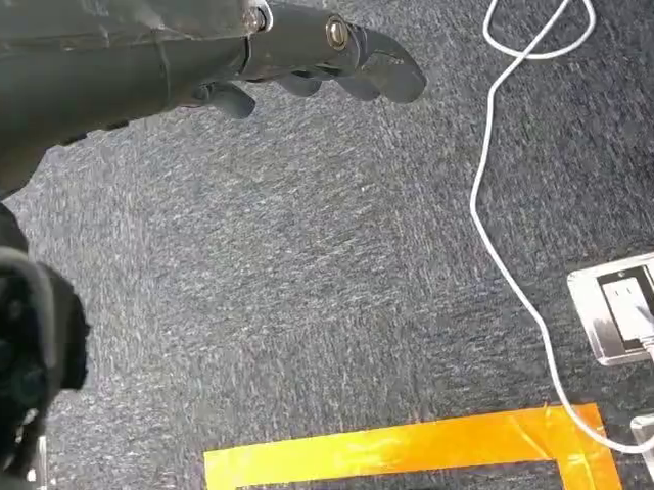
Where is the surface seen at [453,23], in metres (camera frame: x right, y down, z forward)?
(0.202, -0.355, 0.710)

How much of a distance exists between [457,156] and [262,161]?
37.3 cm

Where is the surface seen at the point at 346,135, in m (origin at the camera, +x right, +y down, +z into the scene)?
(0.035, -0.192, 0.774)

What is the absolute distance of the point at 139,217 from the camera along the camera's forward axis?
0.995 m

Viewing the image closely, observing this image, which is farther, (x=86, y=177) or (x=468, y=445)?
(x=86, y=177)

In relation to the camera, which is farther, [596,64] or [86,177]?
[86,177]

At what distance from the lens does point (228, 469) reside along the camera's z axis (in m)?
0.789

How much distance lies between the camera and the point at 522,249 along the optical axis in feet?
1.992

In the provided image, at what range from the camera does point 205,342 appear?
2.795 ft

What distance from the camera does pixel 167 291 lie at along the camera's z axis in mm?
919

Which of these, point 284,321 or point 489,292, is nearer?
point 489,292

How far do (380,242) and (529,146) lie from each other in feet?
0.844

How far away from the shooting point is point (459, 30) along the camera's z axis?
27.67 inches

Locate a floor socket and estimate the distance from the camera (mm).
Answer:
(638, 307), 528 mm

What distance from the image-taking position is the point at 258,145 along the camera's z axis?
86.7cm

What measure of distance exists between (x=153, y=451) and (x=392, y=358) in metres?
0.554

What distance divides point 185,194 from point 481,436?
0.721m

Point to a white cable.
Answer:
(486, 239)

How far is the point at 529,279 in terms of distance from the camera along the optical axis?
0.596m
